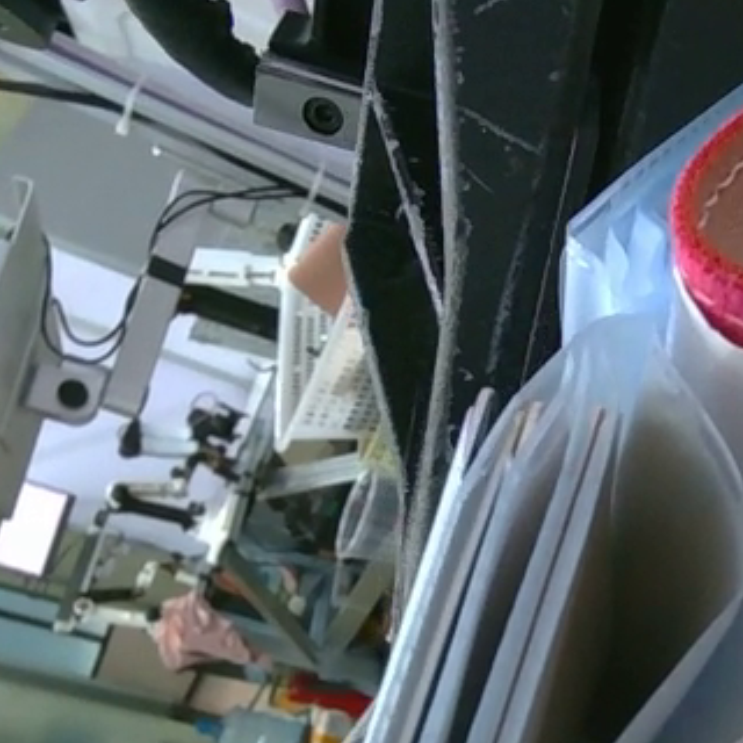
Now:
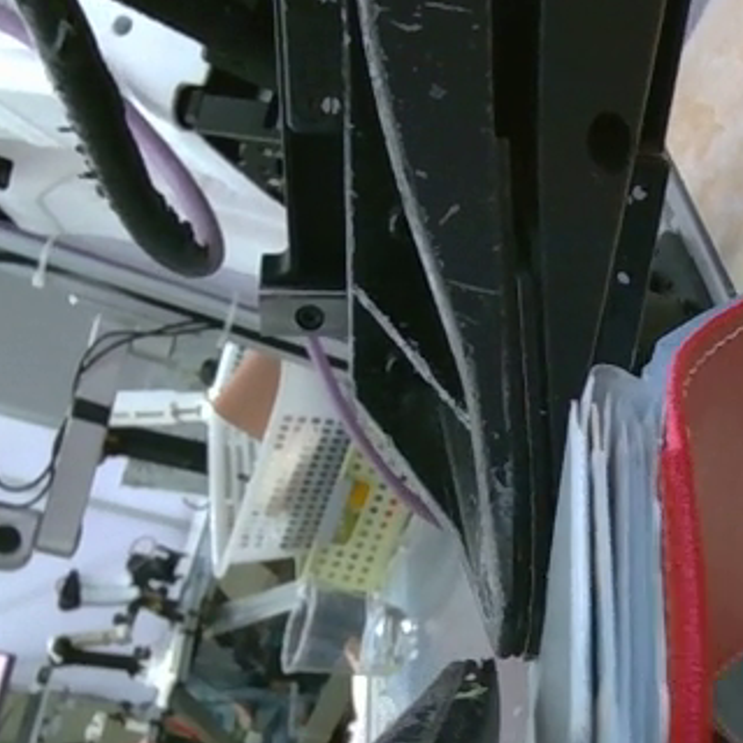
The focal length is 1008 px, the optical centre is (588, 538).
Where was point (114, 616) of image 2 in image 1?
[173, 469]
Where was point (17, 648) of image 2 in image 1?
[77, 489]
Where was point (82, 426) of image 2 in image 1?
[157, 285]
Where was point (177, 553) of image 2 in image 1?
[238, 413]
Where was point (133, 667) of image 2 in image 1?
[187, 521]
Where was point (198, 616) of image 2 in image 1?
[253, 478]
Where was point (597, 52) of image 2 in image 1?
moved
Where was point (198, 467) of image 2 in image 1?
[267, 333]
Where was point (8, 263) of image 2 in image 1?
[92, 106]
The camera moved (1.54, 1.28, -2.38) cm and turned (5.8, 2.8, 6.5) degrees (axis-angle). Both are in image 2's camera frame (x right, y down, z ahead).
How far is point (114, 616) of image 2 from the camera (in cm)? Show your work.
Same point in image 1: (173, 469)
Lens distortion: small
Without the rotation = (173, 469) rotated by (-5.8, -2.8, -6.5) degrees = (115, 622)
Parallax in y = 622 - 616 = 6 px, too small to triangulate
Depth ≈ 308.3 cm
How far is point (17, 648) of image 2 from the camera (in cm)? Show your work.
Same point in image 1: (77, 489)
Lens distortion: small
Without the rotation = (77, 489) rotated by (-5.8, -2.8, -6.5) degrees = (15, 654)
Parallax in y = 654 - 648 = 6 px, too small to triangulate
Depth ≈ 329.7 cm
